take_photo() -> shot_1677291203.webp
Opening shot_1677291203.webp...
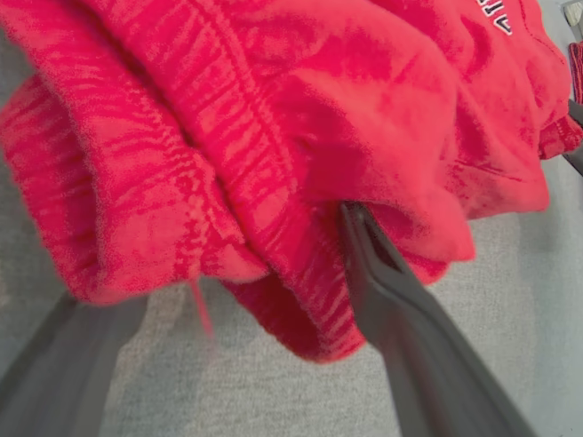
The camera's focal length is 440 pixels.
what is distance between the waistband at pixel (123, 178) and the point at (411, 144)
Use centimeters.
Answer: 6.2
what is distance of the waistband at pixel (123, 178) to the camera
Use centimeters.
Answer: 6.7
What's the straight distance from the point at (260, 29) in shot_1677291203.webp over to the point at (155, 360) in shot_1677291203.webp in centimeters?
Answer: 8.1
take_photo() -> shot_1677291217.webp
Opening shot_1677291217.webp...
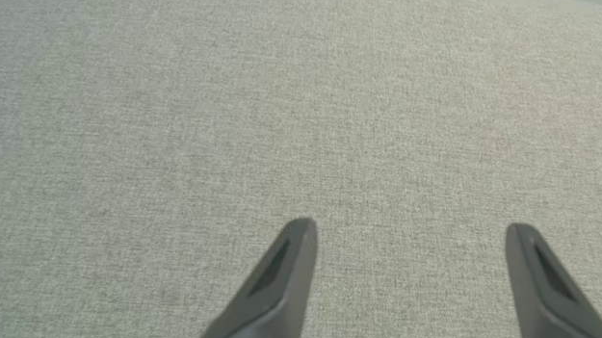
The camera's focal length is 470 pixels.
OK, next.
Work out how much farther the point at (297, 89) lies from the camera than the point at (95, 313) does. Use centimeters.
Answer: 8.1
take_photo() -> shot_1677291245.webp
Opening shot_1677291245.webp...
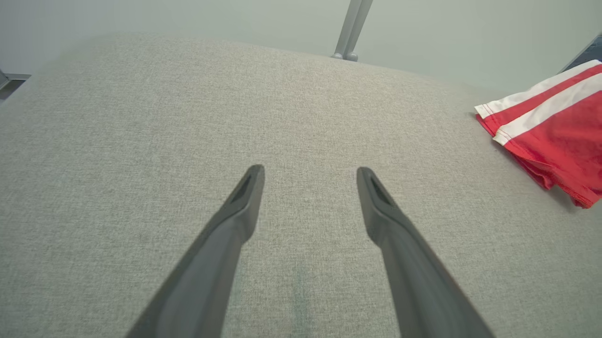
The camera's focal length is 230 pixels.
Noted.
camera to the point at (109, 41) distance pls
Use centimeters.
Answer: 30.6
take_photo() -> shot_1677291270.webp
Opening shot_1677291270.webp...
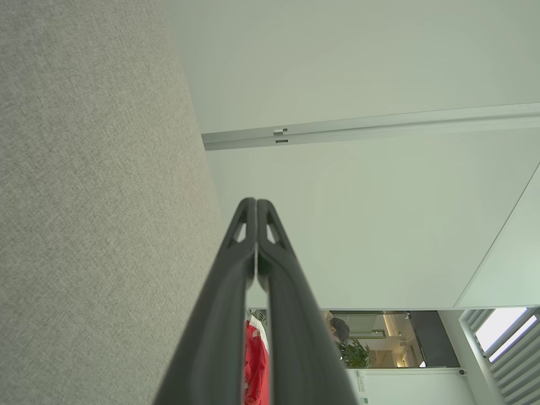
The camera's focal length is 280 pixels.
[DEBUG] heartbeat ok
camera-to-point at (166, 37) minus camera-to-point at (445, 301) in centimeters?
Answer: -92.3
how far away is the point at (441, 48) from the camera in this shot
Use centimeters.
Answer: 60.5
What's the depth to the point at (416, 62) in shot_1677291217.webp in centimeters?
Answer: 29.7
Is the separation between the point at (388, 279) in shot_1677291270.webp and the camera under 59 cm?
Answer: no
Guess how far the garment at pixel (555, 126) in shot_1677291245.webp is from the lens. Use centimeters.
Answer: 27.8
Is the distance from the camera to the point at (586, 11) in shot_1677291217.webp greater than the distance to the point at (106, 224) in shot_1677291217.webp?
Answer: yes
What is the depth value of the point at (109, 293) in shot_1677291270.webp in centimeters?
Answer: 17.0
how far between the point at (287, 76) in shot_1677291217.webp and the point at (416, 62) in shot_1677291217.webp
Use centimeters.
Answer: 8.3
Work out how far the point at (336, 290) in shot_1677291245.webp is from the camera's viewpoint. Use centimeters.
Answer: 17.2
